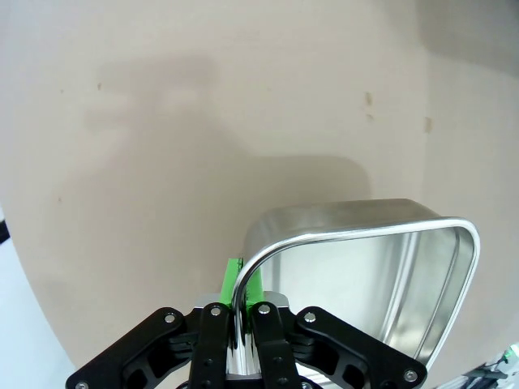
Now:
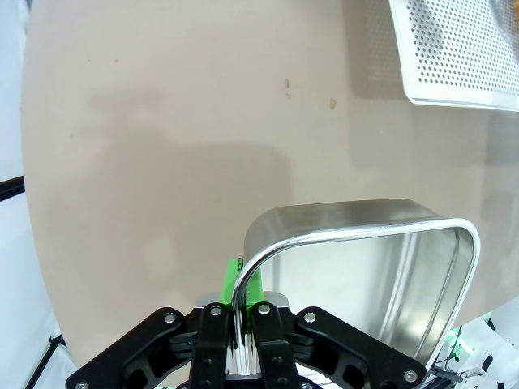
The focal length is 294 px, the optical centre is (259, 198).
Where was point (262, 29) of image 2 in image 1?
[323, 14]
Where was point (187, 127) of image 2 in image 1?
[222, 178]
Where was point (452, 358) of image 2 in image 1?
[503, 361]
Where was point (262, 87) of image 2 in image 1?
[331, 106]
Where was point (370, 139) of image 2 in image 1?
[468, 168]
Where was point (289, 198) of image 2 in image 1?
hidden
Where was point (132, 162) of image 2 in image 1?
[148, 232]
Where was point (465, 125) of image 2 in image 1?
out of view
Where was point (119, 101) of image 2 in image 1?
[114, 147]
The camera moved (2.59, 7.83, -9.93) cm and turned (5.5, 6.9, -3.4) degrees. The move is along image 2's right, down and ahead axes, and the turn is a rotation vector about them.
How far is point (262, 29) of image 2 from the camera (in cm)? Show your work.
Same point in image 1: (323, 14)
Lens distortion: too large to triangulate
Depth ≈ 28.8 cm
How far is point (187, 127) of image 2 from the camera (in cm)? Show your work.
Same point in image 1: (222, 178)
Lens distortion: small
Corrected for the turn = (222, 178) rotated by (-5.5, -6.9, 3.4) degrees = (186, 203)
Parallax in y = 203 − 127 = 76 px
Pixels from centre = 203 − 198 = 5 px
Depth = (focal length × move down − pixels from centre × move ahead) / parallax = (294 × 7.83 − 5 × (-9.93)) / 76 = (2302.02 − (-49.65)) / 76 = 2351.67 / 76 = 30.9 cm
